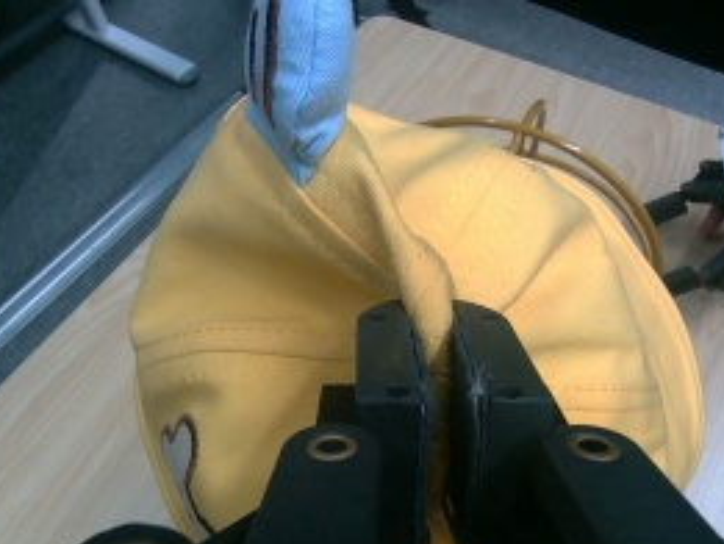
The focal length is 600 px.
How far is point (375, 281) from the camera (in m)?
0.126
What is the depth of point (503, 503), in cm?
8.3
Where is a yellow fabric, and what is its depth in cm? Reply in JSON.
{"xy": [425, 220], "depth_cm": 14.0}
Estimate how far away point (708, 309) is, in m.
0.497
